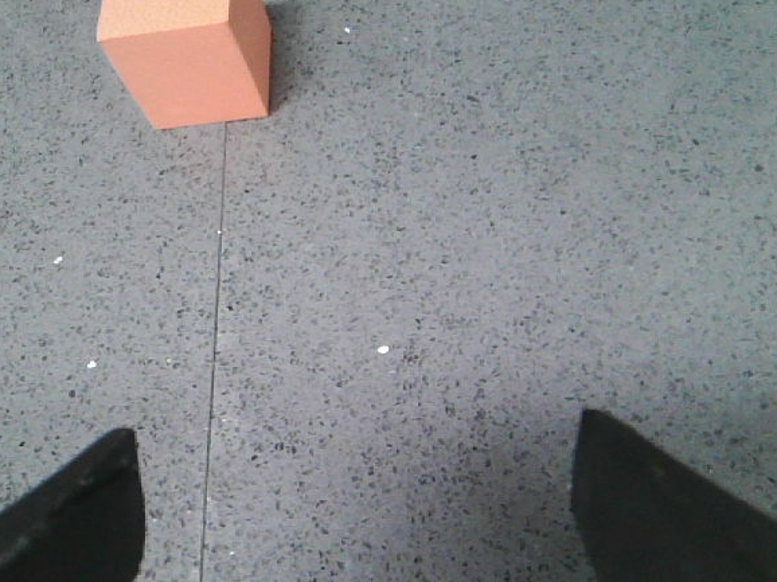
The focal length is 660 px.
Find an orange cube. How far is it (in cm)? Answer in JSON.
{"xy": [186, 43], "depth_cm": 29.2}
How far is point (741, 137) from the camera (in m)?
0.291
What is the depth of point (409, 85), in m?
0.330
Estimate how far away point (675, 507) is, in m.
0.083
